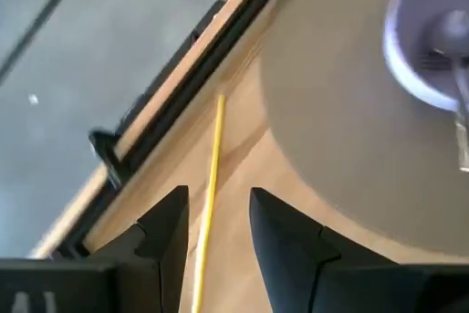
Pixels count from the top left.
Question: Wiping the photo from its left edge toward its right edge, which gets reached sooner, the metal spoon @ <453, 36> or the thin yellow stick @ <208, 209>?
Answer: The thin yellow stick.

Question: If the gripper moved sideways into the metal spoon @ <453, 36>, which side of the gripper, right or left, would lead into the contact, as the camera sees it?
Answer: Right.

